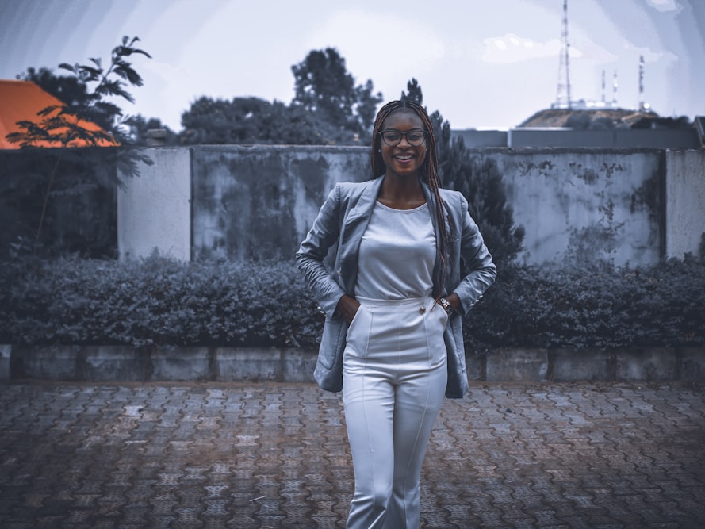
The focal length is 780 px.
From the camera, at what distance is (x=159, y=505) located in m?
4.66

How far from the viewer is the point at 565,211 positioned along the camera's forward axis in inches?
413

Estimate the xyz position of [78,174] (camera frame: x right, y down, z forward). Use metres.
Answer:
(-3.56, -1.17, 10.17)

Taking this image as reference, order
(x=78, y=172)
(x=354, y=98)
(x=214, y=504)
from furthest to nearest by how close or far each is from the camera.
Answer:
1. (x=354, y=98)
2. (x=78, y=172)
3. (x=214, y=504)

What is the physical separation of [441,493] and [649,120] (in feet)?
68.8

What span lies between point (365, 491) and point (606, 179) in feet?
27.6

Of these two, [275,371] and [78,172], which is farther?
[78,172]

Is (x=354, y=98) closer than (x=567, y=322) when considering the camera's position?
No

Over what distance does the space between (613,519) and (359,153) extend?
6.94 meters

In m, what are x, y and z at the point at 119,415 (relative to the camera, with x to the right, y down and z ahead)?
(-1.96, 1.27, 6.59)

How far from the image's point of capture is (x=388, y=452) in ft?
10.2

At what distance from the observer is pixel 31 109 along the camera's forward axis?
68.2ft

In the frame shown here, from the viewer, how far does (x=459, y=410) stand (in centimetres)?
684

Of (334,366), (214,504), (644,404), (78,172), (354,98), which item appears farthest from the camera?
(354,98)

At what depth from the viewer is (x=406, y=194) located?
3444 mm

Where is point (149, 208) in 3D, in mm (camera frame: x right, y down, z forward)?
(-2732, -748, 10537)

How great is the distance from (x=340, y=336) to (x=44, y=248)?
26.3 feet

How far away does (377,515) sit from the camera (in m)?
3.04

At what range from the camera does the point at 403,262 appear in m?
3.23

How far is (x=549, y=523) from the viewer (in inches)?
173

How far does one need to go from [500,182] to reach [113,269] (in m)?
4.34

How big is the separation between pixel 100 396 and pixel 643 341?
5.27 meters

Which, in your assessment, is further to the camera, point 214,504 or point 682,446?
point 682,446
